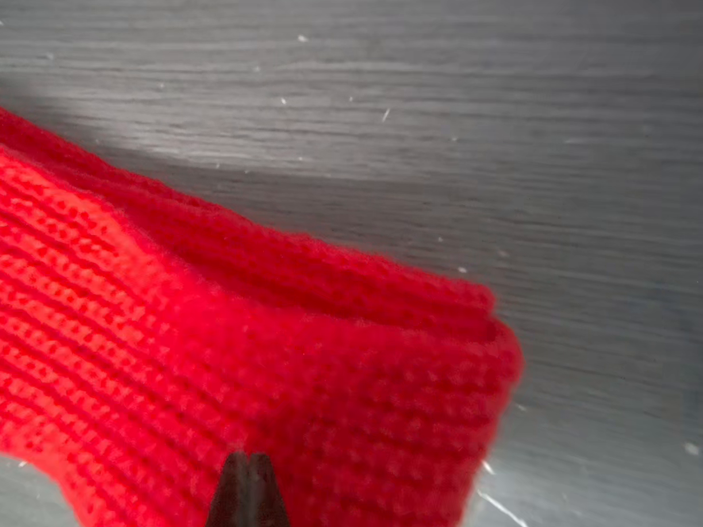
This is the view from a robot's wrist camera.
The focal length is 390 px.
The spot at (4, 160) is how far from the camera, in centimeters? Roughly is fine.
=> 10 cm
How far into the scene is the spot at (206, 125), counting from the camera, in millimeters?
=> 124 mm
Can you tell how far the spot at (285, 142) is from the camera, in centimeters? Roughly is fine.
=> 12 cm
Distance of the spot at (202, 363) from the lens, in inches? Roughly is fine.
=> 4 in
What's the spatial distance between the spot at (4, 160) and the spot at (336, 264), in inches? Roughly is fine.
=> 4 in
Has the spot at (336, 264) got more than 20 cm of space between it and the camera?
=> nope
